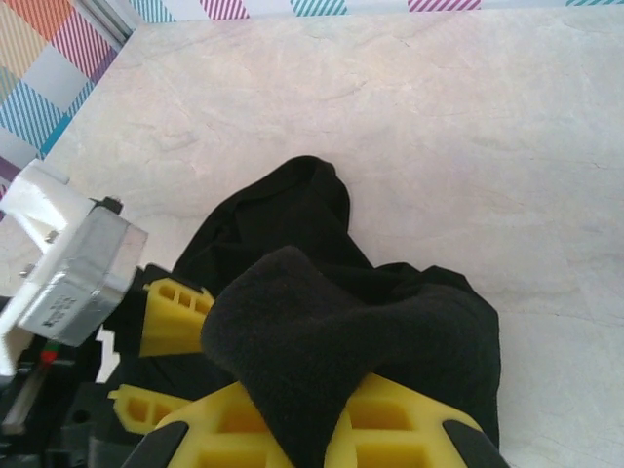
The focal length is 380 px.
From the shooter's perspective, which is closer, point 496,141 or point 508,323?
point 508,323

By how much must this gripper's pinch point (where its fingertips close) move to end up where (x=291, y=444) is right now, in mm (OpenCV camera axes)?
(-4, -4, -36)

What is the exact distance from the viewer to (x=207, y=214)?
46.6cm

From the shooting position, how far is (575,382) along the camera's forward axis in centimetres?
26.9

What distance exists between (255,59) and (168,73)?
172 millimetres

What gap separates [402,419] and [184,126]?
56.1 centimetres

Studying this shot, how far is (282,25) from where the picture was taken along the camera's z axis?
573mm

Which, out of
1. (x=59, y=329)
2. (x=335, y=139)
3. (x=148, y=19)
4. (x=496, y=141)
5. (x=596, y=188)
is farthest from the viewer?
(x=148, y=19)

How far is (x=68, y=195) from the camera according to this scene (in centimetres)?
14.9

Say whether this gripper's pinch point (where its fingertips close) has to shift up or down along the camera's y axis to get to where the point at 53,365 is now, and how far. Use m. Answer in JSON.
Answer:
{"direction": "down", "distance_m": 0.022}

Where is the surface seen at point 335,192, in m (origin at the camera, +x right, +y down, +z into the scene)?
(0.029, -0.043, 0.390)

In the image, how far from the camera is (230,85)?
0.558m

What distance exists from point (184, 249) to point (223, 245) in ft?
0.233

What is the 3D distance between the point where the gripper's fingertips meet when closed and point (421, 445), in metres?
0.039

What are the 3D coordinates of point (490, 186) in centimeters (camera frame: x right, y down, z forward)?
(16.9, -4.5, 35.1)

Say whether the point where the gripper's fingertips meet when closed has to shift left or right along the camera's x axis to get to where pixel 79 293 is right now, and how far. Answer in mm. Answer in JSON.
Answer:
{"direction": "left", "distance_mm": 86}

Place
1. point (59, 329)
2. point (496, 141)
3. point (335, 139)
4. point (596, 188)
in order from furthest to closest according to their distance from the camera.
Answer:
point (335, 139) → point (496, 141) → point (596, 188) → point (59, 329)

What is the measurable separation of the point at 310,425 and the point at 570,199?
0.346m

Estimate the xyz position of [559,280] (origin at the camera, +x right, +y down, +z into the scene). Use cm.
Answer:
(19.8, 3.5, 29.9)

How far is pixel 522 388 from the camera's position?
27.8 centimetres

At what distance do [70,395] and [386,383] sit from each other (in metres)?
0.163

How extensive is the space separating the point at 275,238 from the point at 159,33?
54.4cm

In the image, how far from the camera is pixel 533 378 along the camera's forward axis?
0.912ft

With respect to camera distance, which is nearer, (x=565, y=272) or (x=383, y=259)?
(x=565, y=272)

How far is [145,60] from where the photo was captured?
2.227ft

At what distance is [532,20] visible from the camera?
0.410m
